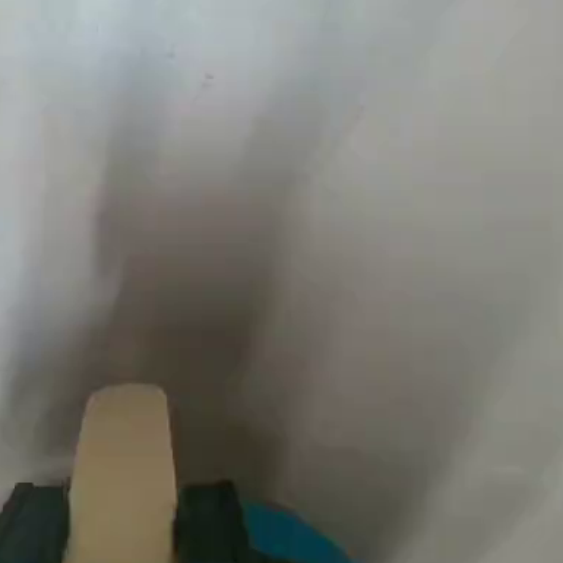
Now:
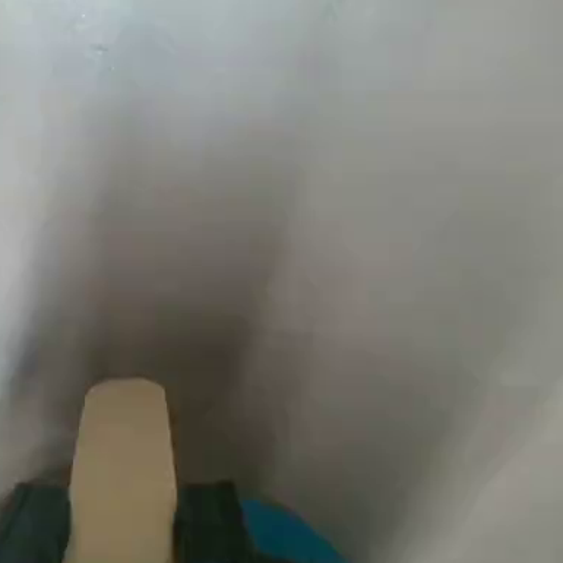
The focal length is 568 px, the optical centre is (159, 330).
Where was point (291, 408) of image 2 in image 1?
[289, 501]
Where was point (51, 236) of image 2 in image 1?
[61, 354]
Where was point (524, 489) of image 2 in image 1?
out of view
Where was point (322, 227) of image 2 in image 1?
[318, 343]
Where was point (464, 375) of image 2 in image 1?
[455, 470]
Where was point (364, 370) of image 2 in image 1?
[359, 467]
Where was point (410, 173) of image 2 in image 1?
[402, 295]
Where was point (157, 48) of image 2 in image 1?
[161, 191]
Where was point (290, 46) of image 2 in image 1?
[287, 186]
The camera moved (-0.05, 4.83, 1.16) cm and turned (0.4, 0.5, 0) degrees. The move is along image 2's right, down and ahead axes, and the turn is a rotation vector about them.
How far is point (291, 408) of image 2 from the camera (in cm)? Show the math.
In image 1: (289, 501)
Lens distortion: small
Corrected for the turn = (289, 501) rotated by (-0.4, -0.5, 0) degrees = (284, 505)
Disparity in y = 505 - 408 = 97 px
Pixels from centre = 505 - 330 = 175 px
Depth = (focal length * move down - pixels from centre * move ahead) / disparity = (568 * 4.83 - 175 * 1.16) / 97 = (2743.44 - 203) / 97 = 2540.44 / 97 = 26.2 cm
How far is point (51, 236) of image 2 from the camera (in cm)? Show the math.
In image 1: (61, 354)
Lens distortion: small
Corrected for the turn = (61, 354) rotated by (-0.4, -0.5, 0) degrees = (56, 358)
Disparity in y = 358 - 236 = 122 px
Pixels from centre = 358 - 330 = 28 px
Depth = (focal length * move down - pixels from centre * move ahead) / disparity = (568 * 4.83 - 28 * 1.16) / 122 = (2743.44 - 32.48) / 122 = 2710.96 / 122 = 22.2 cm
